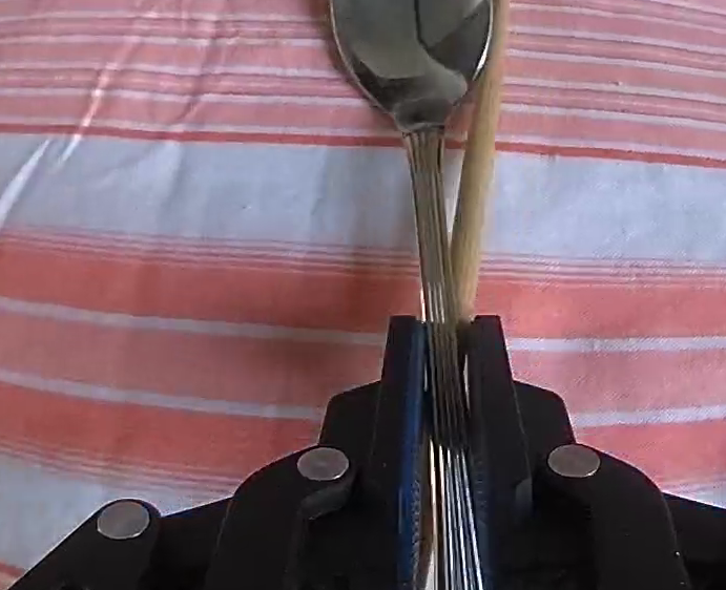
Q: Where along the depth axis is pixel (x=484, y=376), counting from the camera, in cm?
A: The depth is 9.5 cm.
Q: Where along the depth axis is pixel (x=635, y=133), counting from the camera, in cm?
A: The depth is 14.5 cm.
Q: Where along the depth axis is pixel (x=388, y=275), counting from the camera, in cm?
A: The depth is 13.9 cm.
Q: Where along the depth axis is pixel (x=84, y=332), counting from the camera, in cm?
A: The depth is 13.6 cm.
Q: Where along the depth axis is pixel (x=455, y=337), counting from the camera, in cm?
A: The depth is 12.2 cm.
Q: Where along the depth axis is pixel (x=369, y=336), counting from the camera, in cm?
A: The depth is 13.6 cm.
